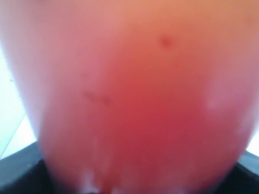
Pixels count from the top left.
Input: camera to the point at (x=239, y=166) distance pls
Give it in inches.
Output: about 2.9 inches
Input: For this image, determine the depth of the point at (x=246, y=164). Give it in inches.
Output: about 2.9 inches
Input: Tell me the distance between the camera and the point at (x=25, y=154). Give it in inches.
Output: about 3.1 inches
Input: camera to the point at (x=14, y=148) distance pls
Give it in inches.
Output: about 14.4 inches
